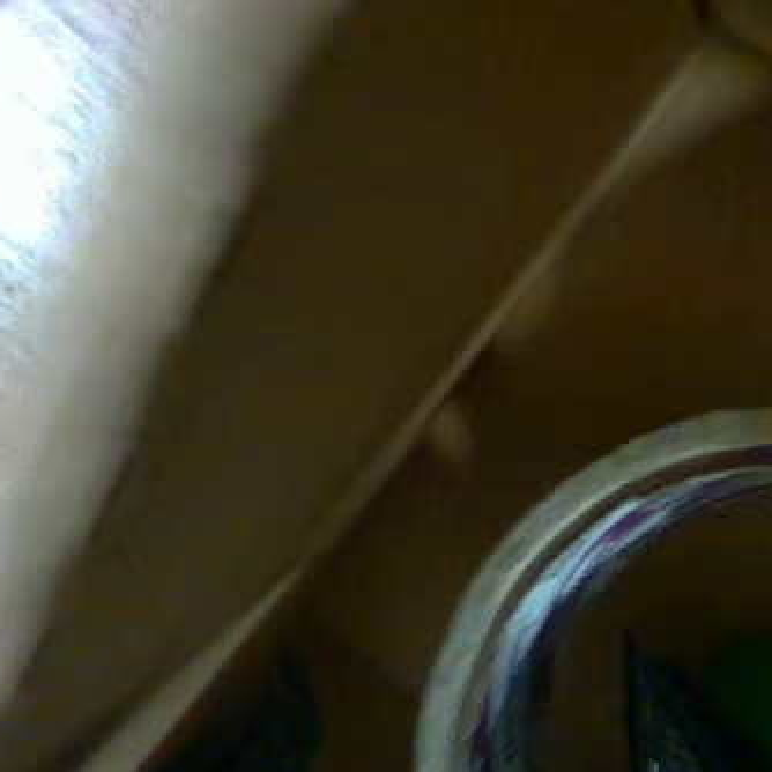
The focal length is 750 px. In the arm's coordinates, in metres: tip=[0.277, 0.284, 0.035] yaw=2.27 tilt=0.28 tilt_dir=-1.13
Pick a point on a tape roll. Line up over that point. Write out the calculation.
Tape roll: at (666, 465)
Spot straight below the gripper: (542, 522)
Error right in the image ≈ 0.021 m
Error up in the image ≈ 0.014 m
Image right, in the arm's axes = (cos(yaw), sin(yaw)) = (cos(2.27), sin(2.27)) = (-0.644, 0.765)
Image up, in the arm's axes = (-sin(yaw), cos(yaw)) = (-0.765, -0.644)
Move = error right × image right + error up × image up = 0.021 × (-0.644, 0.765) + 0.014 × (-0.765, -0.644) = (-0.024, 0.007) m
Goal = tip + move = (0.277, 0.284) + (-0.024, 0.007) = (0.253, 0.291) m
Distance to move = √((-0.024)² + 0.007²) = 0.025 m
Lined up before moving (within 0.02 m)? 0.025 ≥ 0.02, so no
